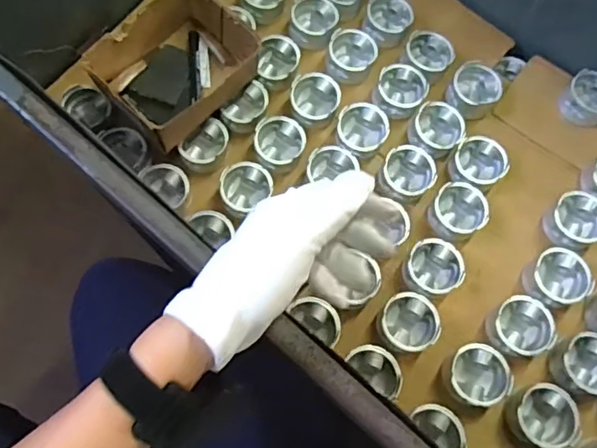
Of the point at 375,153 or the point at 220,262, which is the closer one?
the point at 220,262

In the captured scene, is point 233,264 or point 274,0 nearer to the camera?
point 233,264

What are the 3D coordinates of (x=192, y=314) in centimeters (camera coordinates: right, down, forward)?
(-6.2, 5.2, 31.4)

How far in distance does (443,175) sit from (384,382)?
0.33 metres

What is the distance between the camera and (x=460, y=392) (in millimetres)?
728

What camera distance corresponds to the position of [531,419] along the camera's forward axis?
0.73 meters

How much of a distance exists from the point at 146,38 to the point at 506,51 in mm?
599

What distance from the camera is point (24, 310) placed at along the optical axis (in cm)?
108.8

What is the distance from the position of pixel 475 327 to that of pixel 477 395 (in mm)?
97

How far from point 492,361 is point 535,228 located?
8.95 inches

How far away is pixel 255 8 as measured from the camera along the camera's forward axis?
88.5cm

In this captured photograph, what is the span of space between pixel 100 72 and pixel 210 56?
0.17 m

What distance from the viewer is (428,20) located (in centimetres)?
95.7

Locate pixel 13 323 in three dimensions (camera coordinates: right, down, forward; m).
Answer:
(-0.572, 0.198, 1.079)

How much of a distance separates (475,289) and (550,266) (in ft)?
0.37

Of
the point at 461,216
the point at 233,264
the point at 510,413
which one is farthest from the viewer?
the point at 461,216

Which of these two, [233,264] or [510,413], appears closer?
[233,264]

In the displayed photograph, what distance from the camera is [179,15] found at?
0.81 m

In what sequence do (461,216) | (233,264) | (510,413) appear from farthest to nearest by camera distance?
(461,216), (510,413), (233,264)

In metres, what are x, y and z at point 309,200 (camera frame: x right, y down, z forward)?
(0.007, -0.016, 0.343)

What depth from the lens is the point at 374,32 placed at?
2.968 feet

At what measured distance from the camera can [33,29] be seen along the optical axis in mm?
764

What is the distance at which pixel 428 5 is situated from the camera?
0.96 m
